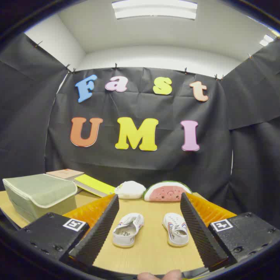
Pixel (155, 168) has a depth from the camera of 98.9 cm.
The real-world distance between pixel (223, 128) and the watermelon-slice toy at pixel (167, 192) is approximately 86.0 cm.
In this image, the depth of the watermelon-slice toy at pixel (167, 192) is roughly 64.6 cm.
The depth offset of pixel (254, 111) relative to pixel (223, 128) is -32.6 cm.
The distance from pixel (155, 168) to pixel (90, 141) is 62.4 cm.
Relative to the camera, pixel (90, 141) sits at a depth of 105.2 cm.
